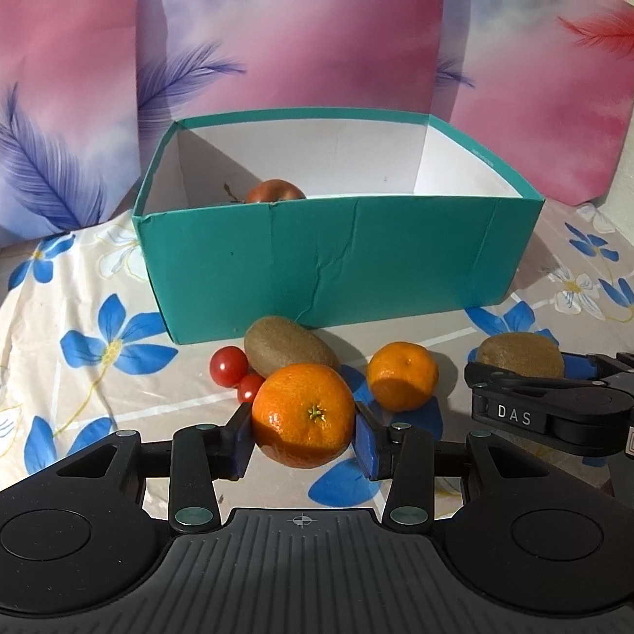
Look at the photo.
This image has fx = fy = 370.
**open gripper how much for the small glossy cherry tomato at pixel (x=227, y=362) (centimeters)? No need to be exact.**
3 centimeters

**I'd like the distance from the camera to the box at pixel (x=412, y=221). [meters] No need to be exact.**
0.21 meters

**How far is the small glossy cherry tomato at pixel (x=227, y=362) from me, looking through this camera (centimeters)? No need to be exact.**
23 centimeters

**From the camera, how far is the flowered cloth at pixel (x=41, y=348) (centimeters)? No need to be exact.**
25 centimeters

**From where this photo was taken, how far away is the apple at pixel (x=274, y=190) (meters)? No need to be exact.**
0.31 meters

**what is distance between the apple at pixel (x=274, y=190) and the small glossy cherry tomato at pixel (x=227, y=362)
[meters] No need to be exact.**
0.16 meters

